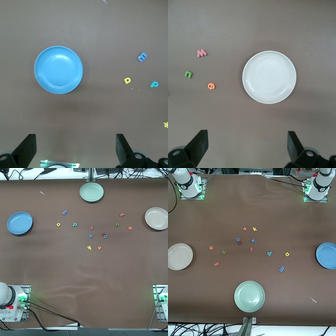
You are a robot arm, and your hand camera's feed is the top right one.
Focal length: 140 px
Which way should the end effector shift to line up with the beige plate at (269,77), left or right?

right

Ignoring left-right and up-down, how far ahead of the fingers along the gripper's axis is the beige plate at (269,77)?

36.3 centimeters

Find the gripper-frame vertical offset from the pointing axis to the beige plate at (269,77).

up: 4.5 centimeters

